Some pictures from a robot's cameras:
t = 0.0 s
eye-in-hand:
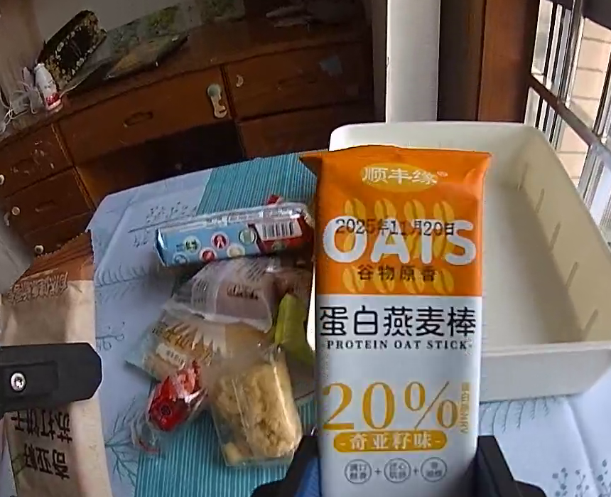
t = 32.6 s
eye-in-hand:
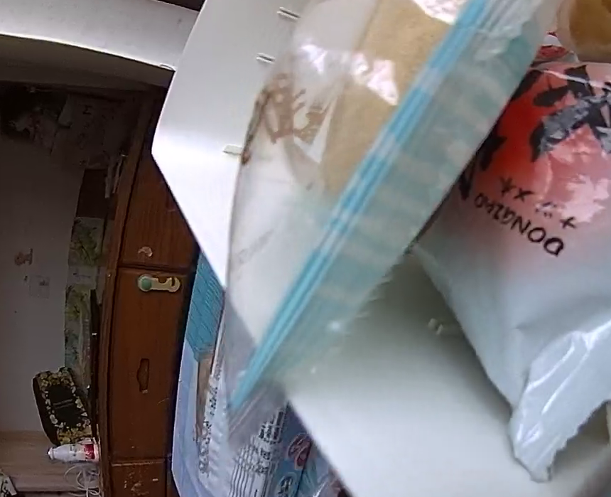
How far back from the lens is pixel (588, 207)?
0.064 meters, roughly.
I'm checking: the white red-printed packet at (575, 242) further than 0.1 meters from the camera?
no
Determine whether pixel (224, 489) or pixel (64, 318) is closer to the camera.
Pixel (224, 489), I think.
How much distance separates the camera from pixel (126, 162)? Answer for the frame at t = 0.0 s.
1.361 meters.
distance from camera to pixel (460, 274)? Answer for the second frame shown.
Maybe 0.084 meters.
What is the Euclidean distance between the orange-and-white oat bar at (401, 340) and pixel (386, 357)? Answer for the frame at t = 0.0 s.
Estimated: 0.005 meters.
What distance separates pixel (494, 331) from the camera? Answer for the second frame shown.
Close to 0.074 meters.
